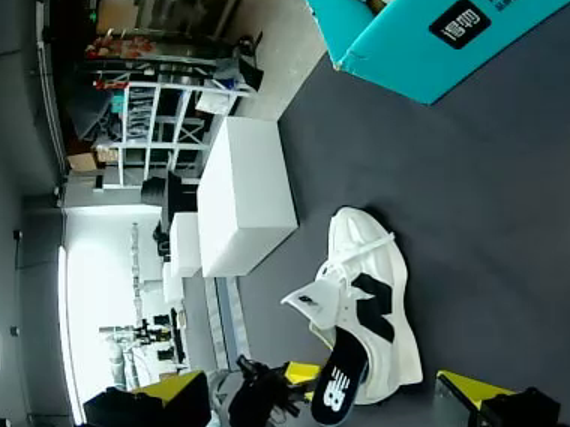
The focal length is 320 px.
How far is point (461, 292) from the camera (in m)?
0.354
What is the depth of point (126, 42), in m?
2.202
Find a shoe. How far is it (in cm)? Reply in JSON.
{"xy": [351, 306], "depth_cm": 40.1}
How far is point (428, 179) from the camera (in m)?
0.387
